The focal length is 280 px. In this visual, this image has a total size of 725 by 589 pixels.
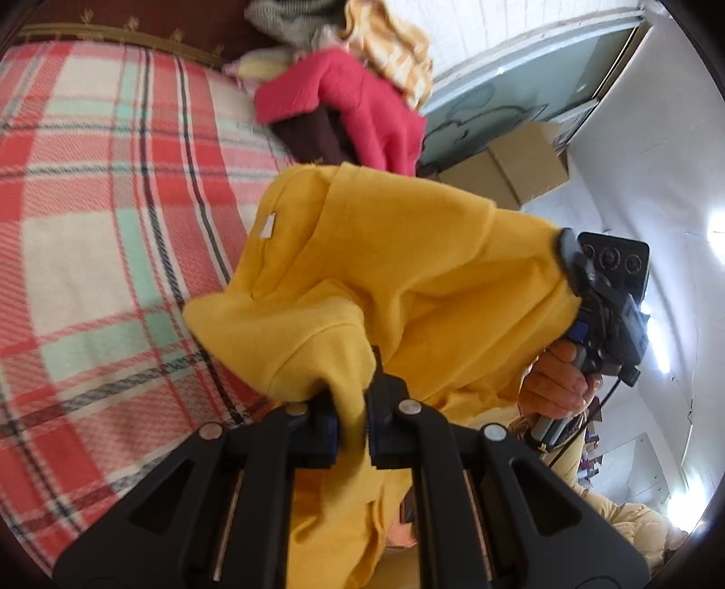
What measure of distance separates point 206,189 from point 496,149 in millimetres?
1227

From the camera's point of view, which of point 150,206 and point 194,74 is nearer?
point 150,206

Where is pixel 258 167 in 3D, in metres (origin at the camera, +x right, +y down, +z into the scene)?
(-0.108, -0.140, 0.290)

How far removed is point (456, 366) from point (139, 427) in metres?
0.181

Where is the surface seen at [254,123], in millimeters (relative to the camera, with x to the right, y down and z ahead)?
(-128, -217, 306)

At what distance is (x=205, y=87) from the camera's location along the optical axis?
25.0cm

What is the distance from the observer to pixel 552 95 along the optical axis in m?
0.834

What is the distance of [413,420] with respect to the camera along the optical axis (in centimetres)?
7.2

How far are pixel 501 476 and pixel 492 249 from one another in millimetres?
98

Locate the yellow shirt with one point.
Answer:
(408, 271)

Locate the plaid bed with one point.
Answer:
(104,217)

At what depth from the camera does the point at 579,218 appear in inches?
75.09

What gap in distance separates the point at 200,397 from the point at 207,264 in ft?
0.338

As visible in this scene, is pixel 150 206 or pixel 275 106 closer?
pixel 150 206

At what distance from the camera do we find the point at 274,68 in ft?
0.967

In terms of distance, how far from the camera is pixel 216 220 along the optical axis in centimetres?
22.2

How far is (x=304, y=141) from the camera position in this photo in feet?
1.051

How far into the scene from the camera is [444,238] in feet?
0.375

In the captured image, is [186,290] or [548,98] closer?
[186,290]
